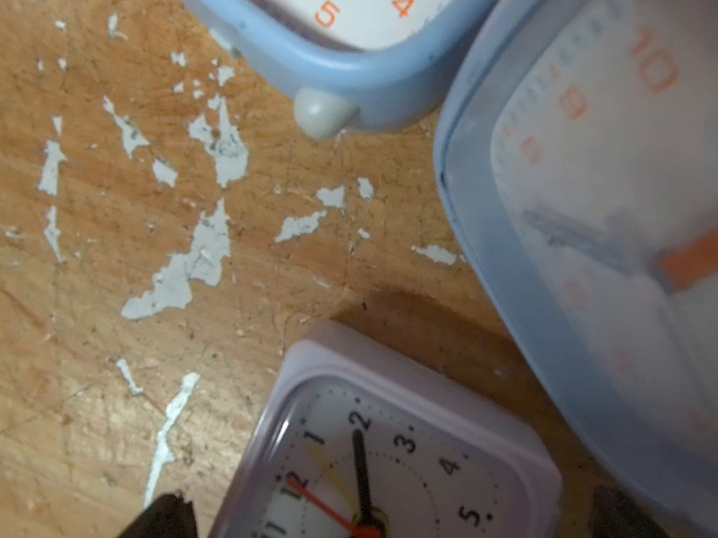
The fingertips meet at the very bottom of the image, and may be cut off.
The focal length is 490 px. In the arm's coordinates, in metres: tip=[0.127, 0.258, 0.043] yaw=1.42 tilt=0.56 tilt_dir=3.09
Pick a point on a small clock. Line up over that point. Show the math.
Small clock: pixel (386, 522)
Spot straight below the gripper: (393, 504)
Error right in the image ≈ -0.002 m
Error up in the image ≈ -0.003 m
Image right, in the arm's axes = (cos(yaw), sin(yaw)) = (cos(1.42), sin(1.42)) = (0.150, 0.989)
Image up, in the arm's axes = (-sin(yaw), cos(yaw)) = (-0.989, 0.150)
Move = error right × image right + error up × image up = -0.002 × (0.150, 0.989) + (-0.003) × (-0.989, 0.150) = (0.003, -0.002) m
New position = tip + move = (0.127, 0.258) + (0.003, -0.002) = (0.130, 0.256) m
Distance to move = √(0.003² + (-0.002)²) = 0.004 m
Lined up to begin with (within 0.02 m)? 0.004 < 0.02, so yes
